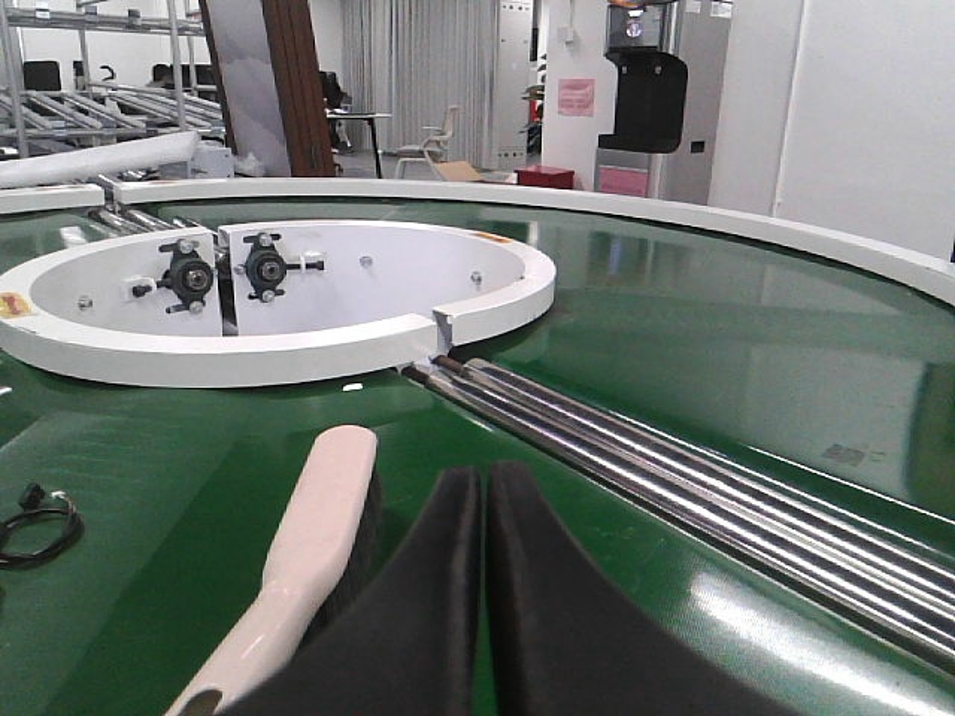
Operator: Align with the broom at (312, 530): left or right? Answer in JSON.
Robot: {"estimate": "left"}
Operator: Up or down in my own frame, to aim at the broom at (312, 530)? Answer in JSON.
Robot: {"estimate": "down"}
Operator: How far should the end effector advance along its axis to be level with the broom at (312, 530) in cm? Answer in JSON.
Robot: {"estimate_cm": 18.6}
